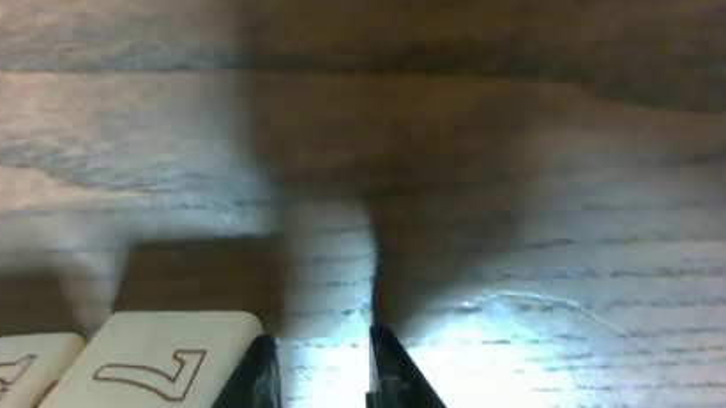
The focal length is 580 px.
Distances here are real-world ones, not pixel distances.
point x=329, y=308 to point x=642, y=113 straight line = 56mm
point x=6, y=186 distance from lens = 95mm
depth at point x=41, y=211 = 97mm
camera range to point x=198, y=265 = 98mm
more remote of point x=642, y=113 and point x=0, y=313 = point x=0, y=313
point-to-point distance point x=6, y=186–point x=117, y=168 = 23mm
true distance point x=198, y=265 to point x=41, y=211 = 30mm
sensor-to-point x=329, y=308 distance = 99mm
